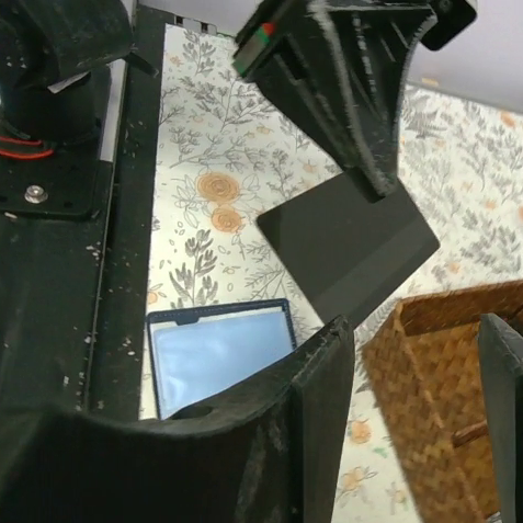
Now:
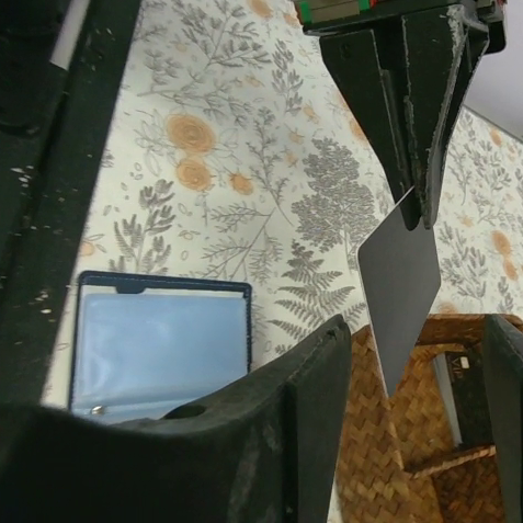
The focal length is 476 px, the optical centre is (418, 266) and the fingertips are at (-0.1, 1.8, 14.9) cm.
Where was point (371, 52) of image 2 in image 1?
[282, 71]
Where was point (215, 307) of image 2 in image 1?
[259, 323]
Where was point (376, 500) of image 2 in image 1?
[429, 462]
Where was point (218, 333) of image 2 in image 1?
[266, 344]
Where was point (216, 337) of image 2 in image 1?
[264, 347]
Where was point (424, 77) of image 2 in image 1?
[320, 69]
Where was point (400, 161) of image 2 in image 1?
[338, 147]
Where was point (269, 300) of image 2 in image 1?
[309, 311]
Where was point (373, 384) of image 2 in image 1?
[405, 360]
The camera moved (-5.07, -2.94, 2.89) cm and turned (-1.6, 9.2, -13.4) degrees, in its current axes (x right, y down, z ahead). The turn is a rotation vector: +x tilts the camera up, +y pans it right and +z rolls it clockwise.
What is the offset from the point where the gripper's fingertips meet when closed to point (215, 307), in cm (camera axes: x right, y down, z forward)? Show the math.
Match in image 1: (259, 323)
Lens distortion: small
Corrected for the turn = (259, 323) rotated by (1.6, -9.2, 13.4) degrees = (161, 263)
Shift in x = 161 - 215 = -54 px
Pixels from centre = 161 - 418 = -257 px
Depth = (focal length * move right - pixels from centre * move ahead) / shift = (476 * (-5.07) - (-257) * 2.89) / (-54) = (-2413.32 - (-742.73)) / (-54) = -1670.59 / (-54) = 30.9 cm
Right of the camera = (x - centre x) * depth / focal length = (215 - 418) * 30.9 / 476 = -13.2 cm
Down from the camera = (y - centre y) * depth / focal length = (307 - 266) * 30.9 / 476 = 2.7 cm
From the fingertips = (right, down, depth) - fingertips = (-13.2, 2.7, 30.9) - (-0.1, 1.8, 14.9) = (-13.1, 0.9, 16.0) cm
Would closing now pinch that exact spot? no
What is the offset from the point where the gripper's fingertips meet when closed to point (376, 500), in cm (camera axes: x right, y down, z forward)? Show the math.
Match in image 1: (429, 462)
Lens distortion: small
Corrected for the turn = (429, 462) rotated by (1.6, -9.2, 13.4) degrees = (308, 438)
Shift in x = 308 - 376 = -68 px
Pixels from centre = 308 - 418 = -110 px
Depth = (focal length * move right - pixels from centre * move ahead) / shift = (476 * (-5.07) - (-110) * 2.89) / (-68) = (-2413.32 - (-317.9)) / (-68) = -2095.42 / (-68) = 30.8 cm
Right of the camera = (x - centre x) * depth / focal length = (376 - 418) * 30.8 / 476 = -2.7 cm
Down from the camera = (y - centre y) * depth / focal length = (500 - 266) * 30.8 / 476 = 15.1 cm
From the fingertips = (right, down, depth) - fingertips = (-2.7, 15.1, 30.8) - (-0.1, 1.8, 14.9) = (-2.6, 13.3, 15.9) cm
Would closing now pinch that exact spot? no
